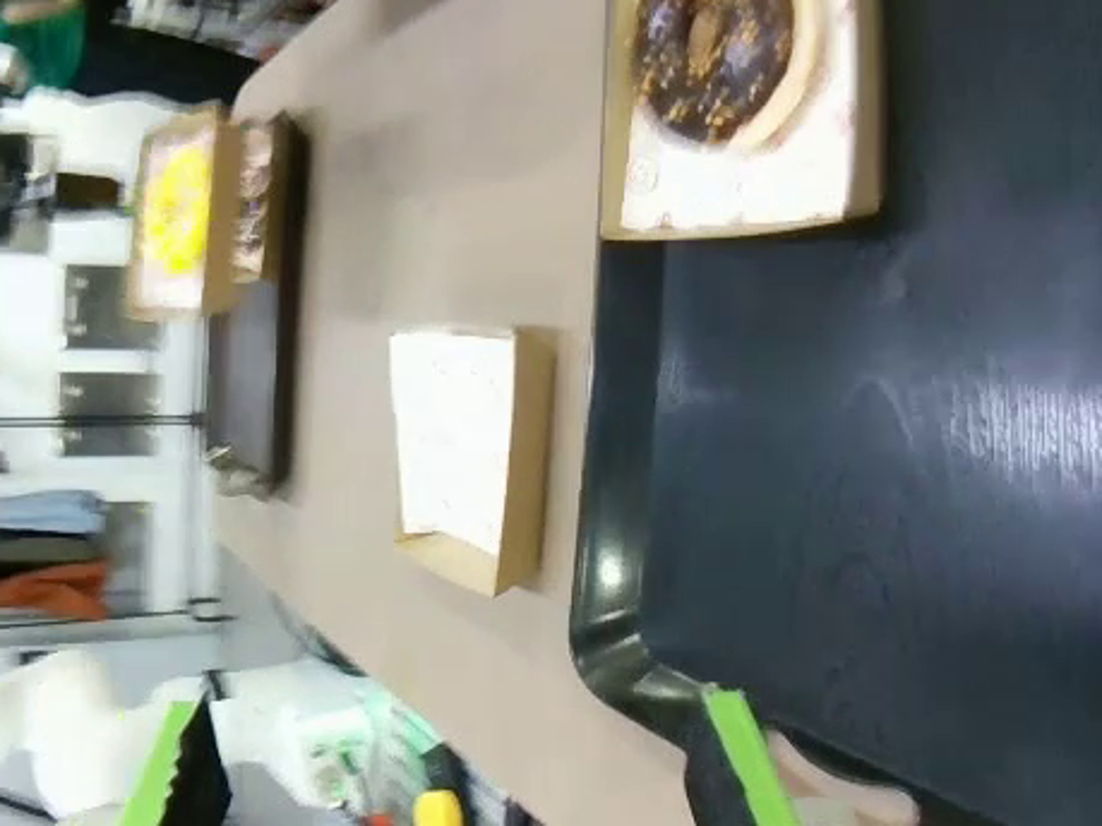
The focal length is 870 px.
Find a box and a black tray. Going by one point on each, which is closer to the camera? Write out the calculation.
Box: at (471, 390), depth ≈ 49.5 cm
Black tray: at (894, 474), depth ≈ 27.1 cm
Compare the depths: 27.1 < 49.5
Closer: black tray
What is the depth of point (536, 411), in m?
0.453
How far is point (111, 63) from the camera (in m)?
2.484
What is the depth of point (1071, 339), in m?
0.210
